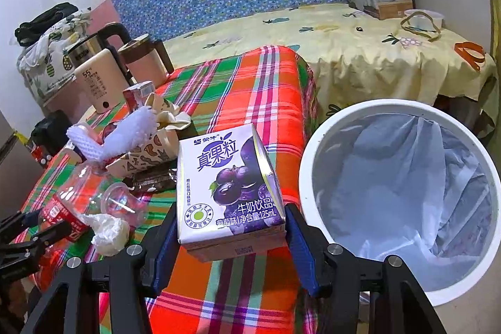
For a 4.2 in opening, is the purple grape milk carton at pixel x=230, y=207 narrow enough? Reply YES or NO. YES
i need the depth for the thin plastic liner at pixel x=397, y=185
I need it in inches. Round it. 10 in
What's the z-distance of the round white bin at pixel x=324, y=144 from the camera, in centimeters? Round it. 21 cm
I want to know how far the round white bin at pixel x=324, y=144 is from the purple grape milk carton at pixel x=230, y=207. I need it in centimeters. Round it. 16 cm
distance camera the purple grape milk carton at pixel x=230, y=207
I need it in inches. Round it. 4 in
